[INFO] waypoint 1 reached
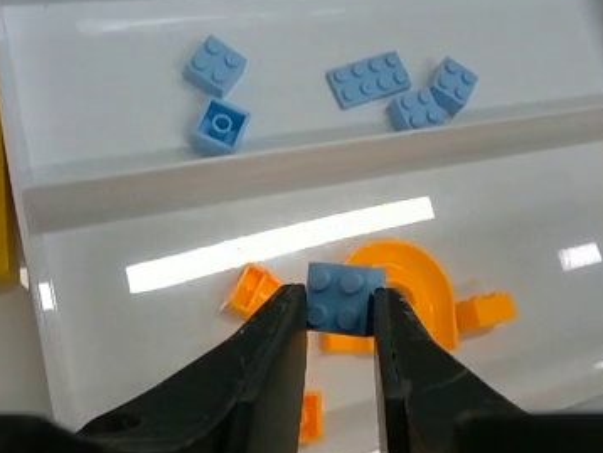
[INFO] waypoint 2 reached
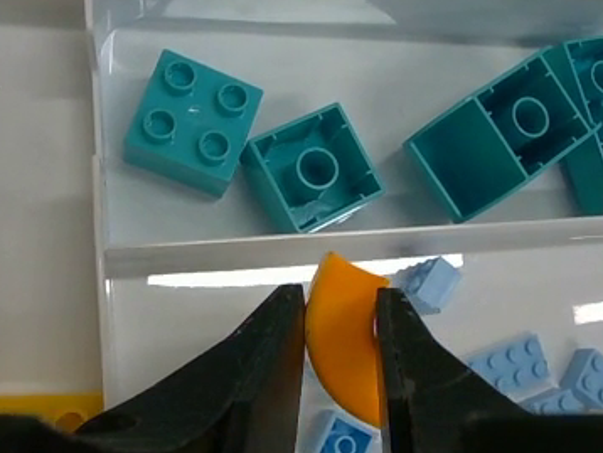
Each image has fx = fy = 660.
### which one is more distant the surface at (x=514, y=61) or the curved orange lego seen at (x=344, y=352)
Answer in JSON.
{"value": "surface at (x=514, y=61)"}

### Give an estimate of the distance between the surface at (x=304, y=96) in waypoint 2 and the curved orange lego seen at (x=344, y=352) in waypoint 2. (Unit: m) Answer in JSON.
{"value_m": 0.107}

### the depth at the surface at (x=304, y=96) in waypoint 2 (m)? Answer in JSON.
{"value_m": 0.225}

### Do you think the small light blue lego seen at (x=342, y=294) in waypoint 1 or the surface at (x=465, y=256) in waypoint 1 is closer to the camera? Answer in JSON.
{"value": "small light blue lego seen at (x=342, y=294) in waypoint 1"}

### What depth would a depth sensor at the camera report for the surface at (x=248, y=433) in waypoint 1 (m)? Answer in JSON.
{"value_m": 0.074}

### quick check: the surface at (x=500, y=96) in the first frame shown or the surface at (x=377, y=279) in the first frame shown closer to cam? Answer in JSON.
{"value": "surface at (x=377, y=279) in the first frame shown"}

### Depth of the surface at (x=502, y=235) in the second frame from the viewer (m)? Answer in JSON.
{"value_m": 0.212}

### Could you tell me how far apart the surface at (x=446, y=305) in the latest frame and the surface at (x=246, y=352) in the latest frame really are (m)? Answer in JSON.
{"value_m": 0.132}

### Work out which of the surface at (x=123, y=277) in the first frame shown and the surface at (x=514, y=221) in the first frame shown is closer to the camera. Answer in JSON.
{"value": "surface at (x=123, y=277) in the first frame shown"}

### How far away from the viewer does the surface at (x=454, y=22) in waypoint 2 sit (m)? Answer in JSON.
{"value_m": 0.233}

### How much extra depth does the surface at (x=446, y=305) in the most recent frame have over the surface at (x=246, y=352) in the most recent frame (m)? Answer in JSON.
{"value_m": 0.119}

